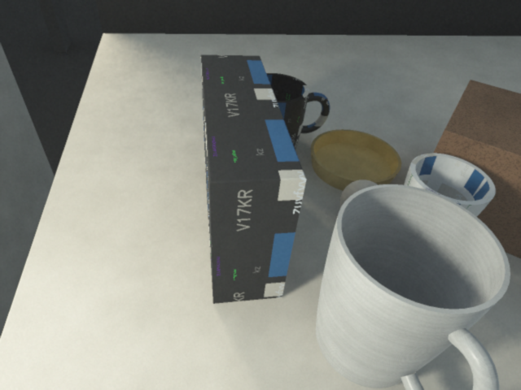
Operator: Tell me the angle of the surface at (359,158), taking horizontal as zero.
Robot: 0 degrees.
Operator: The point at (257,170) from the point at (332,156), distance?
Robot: 24.2 centimeters.
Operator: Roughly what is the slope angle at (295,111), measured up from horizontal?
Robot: 89 degrees.
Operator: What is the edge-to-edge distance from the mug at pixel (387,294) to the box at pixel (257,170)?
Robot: 2.3 centimeters.
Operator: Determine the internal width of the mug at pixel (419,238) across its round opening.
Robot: 8.4 centimeters.
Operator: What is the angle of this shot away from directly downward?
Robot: 48 degrees.
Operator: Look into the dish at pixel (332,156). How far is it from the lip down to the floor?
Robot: 1.5 centimeters.
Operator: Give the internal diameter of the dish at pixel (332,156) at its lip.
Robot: 9.6 centimeters.
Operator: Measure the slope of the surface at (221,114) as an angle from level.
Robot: 0 degrees.
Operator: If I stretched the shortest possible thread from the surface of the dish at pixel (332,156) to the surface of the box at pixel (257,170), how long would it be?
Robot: 6.4 centimeters.
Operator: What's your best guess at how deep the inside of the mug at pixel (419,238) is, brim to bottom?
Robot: 10.4 centimeters.
